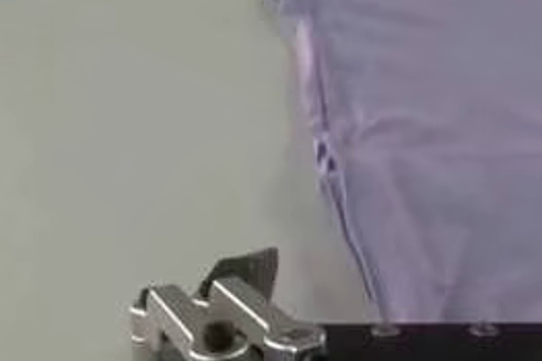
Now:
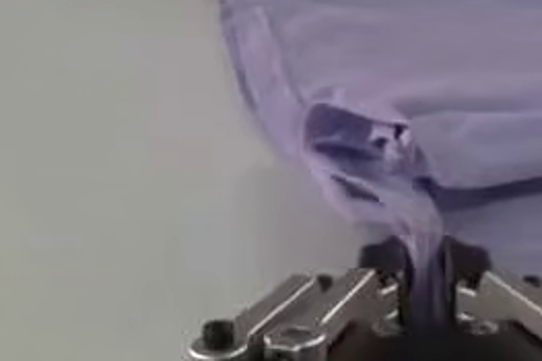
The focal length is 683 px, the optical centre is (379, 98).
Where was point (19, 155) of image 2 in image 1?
[77, 98]
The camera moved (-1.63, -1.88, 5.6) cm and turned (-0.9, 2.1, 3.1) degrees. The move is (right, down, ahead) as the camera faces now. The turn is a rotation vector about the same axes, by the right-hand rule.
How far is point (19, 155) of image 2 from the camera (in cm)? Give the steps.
Same point in image 1: (77, 98)
Lens distortion: small
Corrected for the turn = (77, 98) rotated by (0.9, -2.1, -3.1) degrees = (47, 104)
Parallax in y = 104 − 155 = -51 px
Pixels from centre = 104 − 98 = 6 px
Depth = (focal length × move down − pixels from centre × move ahead) ÷ parallax = (683 × (-1.88) − 6 × 5.6) ÷ (-51) = (-1284.04 − 33.6) ÷ (-51) = -1317.64 ÷ (-51) = 25.8 cm
